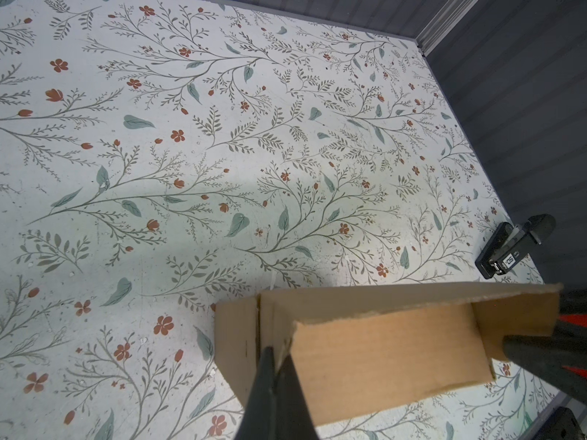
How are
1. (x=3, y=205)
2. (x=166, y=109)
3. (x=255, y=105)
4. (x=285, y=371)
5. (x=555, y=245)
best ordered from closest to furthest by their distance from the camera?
(x=285, y=371) → (x=3, y=205) → (x=166, y=109) → (x=255, y=105) → (x=555, y=245)

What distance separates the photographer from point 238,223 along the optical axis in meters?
0.283

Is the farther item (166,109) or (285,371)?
(166,109)

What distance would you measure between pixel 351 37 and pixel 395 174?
30.3 centimetres

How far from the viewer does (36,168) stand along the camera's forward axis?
0.702ft

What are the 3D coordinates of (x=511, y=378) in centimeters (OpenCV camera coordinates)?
(31.8, 21.7, 38.8)

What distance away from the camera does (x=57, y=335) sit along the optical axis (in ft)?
0.607

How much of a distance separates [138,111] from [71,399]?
26.9cm

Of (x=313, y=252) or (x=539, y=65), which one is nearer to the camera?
(x=313, y=252)

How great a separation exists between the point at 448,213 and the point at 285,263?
33.2cm

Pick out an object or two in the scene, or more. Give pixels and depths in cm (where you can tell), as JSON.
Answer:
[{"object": "black stapler", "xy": [512, 247], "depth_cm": 42.8}, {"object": "cardboard wall", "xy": [379, 354]}]

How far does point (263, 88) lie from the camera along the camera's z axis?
37.1cm

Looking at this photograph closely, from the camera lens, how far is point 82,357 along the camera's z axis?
18.8 cm

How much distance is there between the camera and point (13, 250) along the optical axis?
0.189 metres

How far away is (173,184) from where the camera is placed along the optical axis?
0.265 metres

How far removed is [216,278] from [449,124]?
582 mm

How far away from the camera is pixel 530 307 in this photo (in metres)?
0.144

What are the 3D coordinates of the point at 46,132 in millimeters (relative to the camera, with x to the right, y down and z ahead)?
(-247, -82, 227)
